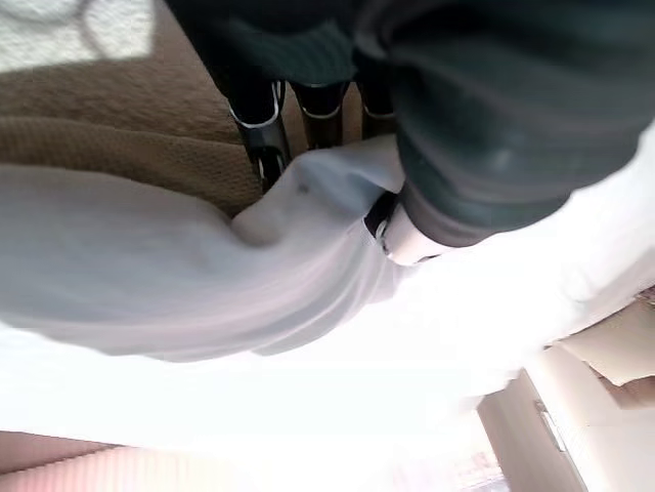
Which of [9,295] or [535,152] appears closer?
[535,152]

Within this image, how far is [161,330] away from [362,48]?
0.512ft

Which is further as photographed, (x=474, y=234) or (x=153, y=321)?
(x=153, y=321)

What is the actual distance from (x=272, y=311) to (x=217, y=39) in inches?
4.82

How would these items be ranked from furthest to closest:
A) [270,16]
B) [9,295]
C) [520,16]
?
[9,295] > [270,16] > [520,16]

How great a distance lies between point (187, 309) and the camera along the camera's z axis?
15.1 cm

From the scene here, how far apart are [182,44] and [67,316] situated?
124mm

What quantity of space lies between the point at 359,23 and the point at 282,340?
17.7 centimetres

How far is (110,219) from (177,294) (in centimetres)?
4.0

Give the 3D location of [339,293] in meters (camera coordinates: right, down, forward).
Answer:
(0.003, 0.016, 0.178)

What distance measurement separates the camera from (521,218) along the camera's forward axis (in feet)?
0.28

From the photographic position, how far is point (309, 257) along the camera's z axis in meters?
0.14

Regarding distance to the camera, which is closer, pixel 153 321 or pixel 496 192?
pixel 496 192

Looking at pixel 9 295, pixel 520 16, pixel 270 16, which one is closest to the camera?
pixel 520 16

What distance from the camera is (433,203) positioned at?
0.09m

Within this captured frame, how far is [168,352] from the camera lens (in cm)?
17.8

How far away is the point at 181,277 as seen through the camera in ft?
0.46

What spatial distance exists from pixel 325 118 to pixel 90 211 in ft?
0.33

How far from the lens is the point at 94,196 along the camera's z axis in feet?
0.43

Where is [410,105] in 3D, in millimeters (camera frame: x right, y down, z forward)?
(16, -33, 66)

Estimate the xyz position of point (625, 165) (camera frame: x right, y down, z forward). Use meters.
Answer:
(0.061, -0.021, 0.067)

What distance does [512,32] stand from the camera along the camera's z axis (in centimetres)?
4.5

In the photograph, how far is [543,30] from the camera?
44 millimetres
